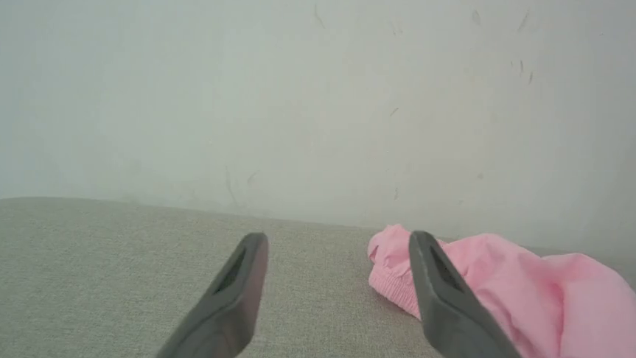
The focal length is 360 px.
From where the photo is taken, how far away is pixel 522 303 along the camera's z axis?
0.230 m

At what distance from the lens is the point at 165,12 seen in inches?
19.07

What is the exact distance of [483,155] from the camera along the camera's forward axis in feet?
1.743

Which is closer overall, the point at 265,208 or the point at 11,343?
the point at 11,343

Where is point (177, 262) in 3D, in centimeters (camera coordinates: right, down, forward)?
(-12.6, 7.5, 33.7)

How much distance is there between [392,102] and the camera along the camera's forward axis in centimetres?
50.9

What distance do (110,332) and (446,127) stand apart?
45.8 centimetres

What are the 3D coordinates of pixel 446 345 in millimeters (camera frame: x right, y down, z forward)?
(27, 35, 74)

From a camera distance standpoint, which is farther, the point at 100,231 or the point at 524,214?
the point at 524,214

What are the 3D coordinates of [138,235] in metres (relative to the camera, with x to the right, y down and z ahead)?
(-0.179, 0.057, 0.381)

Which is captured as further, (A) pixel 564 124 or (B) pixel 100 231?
(A) pixel 564 124

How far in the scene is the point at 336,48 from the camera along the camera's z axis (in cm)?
48.5

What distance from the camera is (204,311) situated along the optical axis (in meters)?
0.078

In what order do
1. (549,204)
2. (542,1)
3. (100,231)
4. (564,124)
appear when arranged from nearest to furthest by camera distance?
(100,231) < (542,1) < (564,124) < (549,204)

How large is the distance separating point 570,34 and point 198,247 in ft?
1.728

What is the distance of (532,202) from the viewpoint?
559 millimetres

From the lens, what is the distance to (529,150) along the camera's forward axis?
522mm

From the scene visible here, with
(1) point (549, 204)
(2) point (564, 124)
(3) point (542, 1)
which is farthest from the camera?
(1) point (549, 204)

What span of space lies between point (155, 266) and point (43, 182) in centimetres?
40.6

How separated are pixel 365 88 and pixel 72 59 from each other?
0.400 m

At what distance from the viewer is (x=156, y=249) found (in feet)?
1.173

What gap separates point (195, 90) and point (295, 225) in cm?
24.6

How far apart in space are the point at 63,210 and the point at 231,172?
0.711 feet
